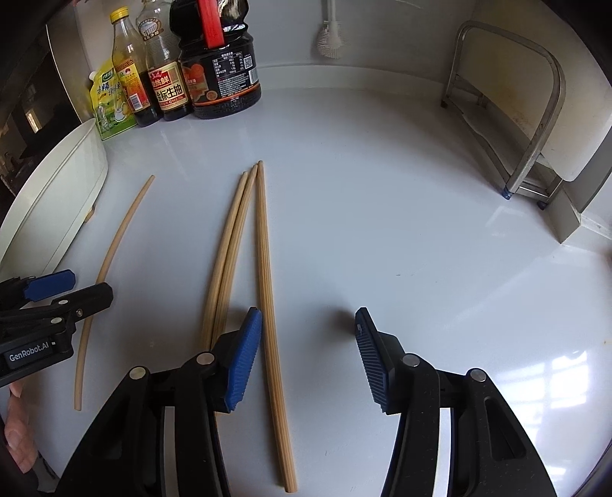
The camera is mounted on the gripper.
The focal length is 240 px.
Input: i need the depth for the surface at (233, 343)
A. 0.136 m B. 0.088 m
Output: B
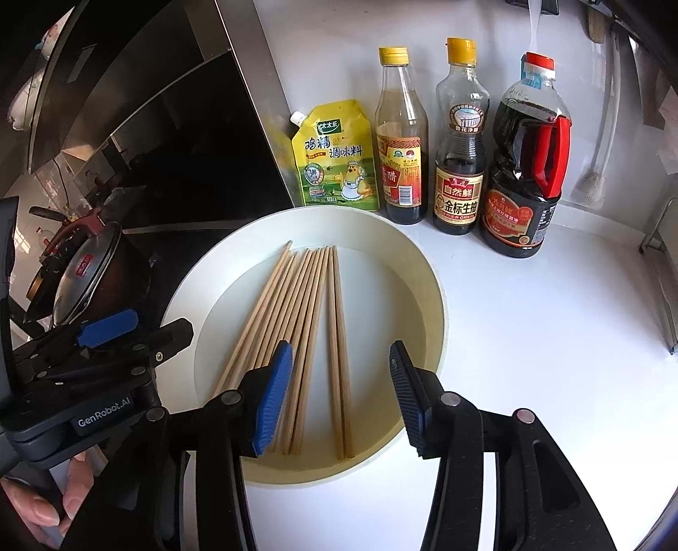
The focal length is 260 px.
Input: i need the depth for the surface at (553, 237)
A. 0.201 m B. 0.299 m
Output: B
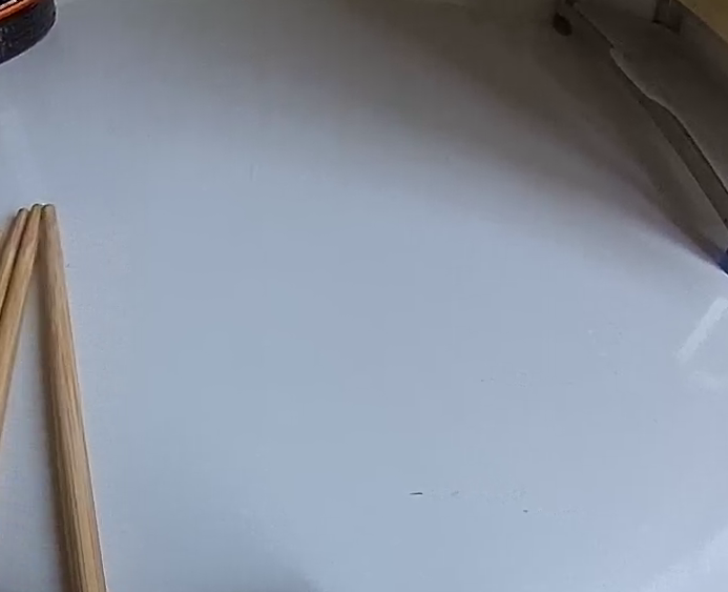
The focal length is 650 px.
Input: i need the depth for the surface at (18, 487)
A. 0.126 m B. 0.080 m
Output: A
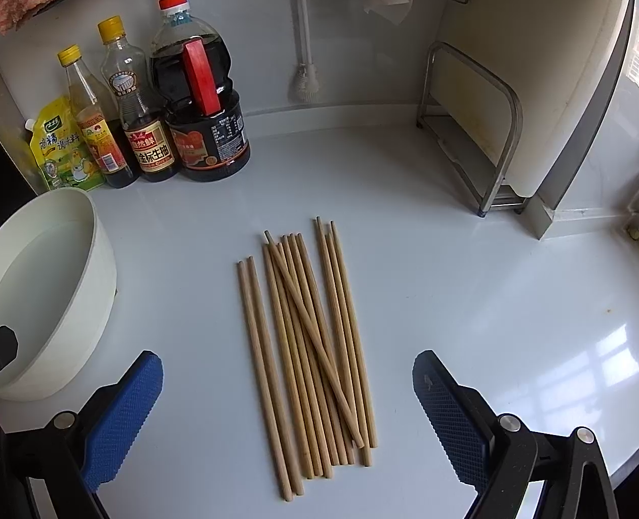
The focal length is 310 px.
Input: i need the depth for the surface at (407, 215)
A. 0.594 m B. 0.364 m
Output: B
